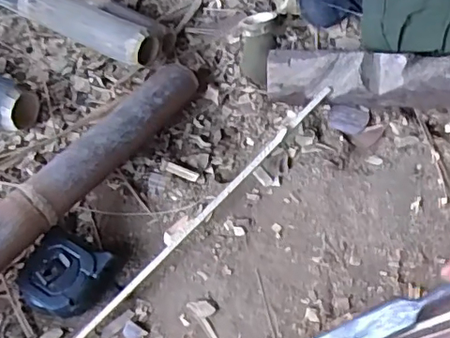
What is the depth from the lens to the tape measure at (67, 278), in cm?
57.3
